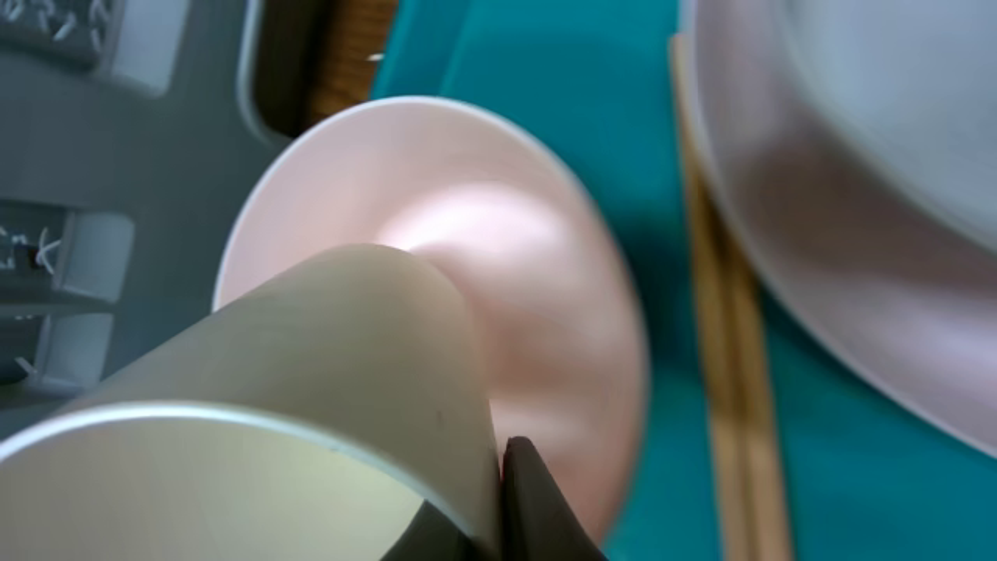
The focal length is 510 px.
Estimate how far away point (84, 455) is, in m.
0.08
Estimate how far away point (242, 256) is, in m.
0.14
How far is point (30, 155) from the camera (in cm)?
12.4
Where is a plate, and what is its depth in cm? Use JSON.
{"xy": [880, 279], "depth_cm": 10.5}
